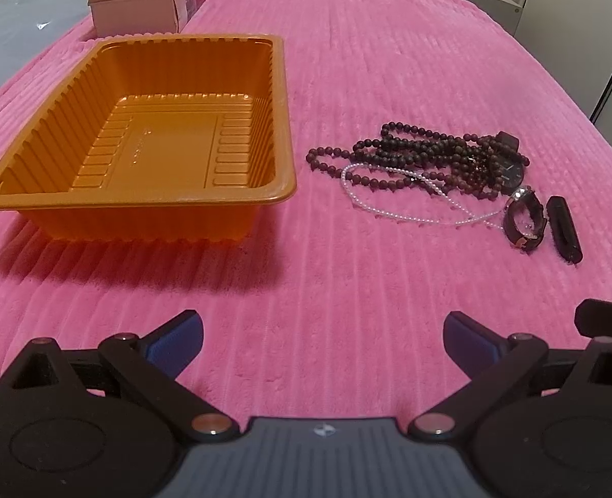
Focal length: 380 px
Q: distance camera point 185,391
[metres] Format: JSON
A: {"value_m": 0.072}
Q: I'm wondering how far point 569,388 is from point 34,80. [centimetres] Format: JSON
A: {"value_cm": 60.8}
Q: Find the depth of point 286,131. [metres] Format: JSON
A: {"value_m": 0.244}
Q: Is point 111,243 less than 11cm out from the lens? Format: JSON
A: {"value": false}
